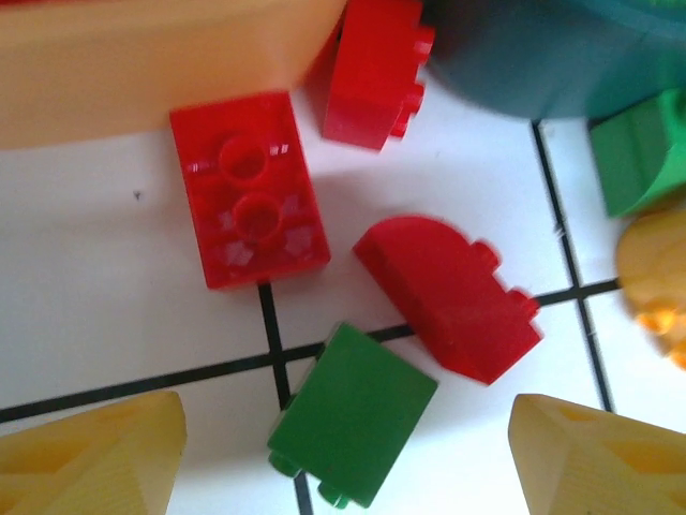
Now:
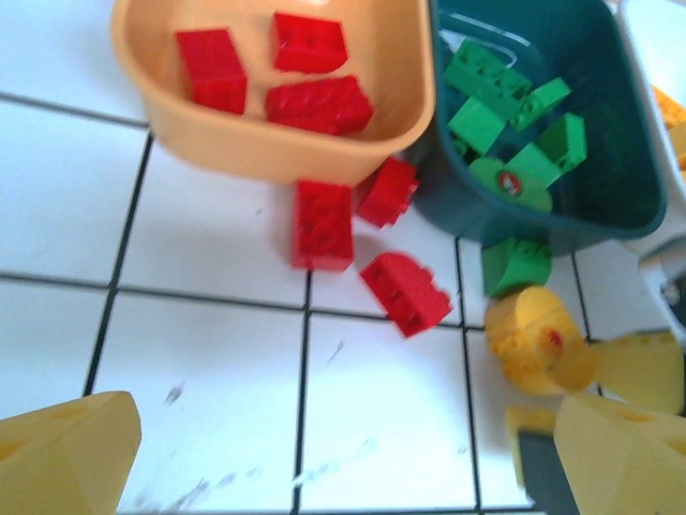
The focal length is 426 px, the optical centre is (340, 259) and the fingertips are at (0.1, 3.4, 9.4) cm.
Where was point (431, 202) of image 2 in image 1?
[471, 64]
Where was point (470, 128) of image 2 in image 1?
out of view
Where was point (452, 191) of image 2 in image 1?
[516, 25]
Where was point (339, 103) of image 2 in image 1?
out of view
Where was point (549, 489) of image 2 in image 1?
out of view
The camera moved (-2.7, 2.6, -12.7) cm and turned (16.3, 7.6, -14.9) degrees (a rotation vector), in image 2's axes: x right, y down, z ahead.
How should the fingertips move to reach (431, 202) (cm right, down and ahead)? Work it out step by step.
In image 1: (471, 64)
Lens distortion: small
With the camera's turn undone = (471, 64) rotated by (-16.3, -7.6, 14.9) degrees = (430, 228)
Shift in y = 228 − 202 = 26 px
Pixels from centre = 228 − 259 = -31 px
Depth = (focal length × move down − pixels from centre × move ahead) / shift = (426 × 2.6 − (-31) × (-12.7)) / 26 = (1107.6 − 393.7) / 26 = 713.9 / 26 = 27.5 cm
Right of the camera = (x − centre x) × depth / focal length = (431 − 340) × 27.5 / 426 = 5.9 cm
Down from the camera = (y − centre y) × depth / focal length = (202 − 259) × 27.5 / 426 = -3.7 cm
From the fingertips = (right, down, depth) − fingertips = (5.9, -3.7, 27.5) − (0.1, 3.4, 9.4) = (5.8, -7.1, 18.1) cm
Between the fingers? no
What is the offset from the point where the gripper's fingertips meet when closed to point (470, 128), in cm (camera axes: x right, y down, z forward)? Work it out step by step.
In image 1: out of view, so can't triangulate
Estimated depth ≈ 28.2 cm
Right of the camera = (x − centre x) × depth / focal length = (470 − 340) × 28.2 / 426 = 8.6 cm
Down from the camera = (y − centre y) × depth / focal length = (128 − 259) × 28.2 / 426 = -8.7 cm
From the fingertips = (right, down, depth) − fingertips = (8.6, -8.7, 28.2) − (0.1, 3.4, 9.4) = (8.5, -12.1, 18.8) cm
Between the fingers? no
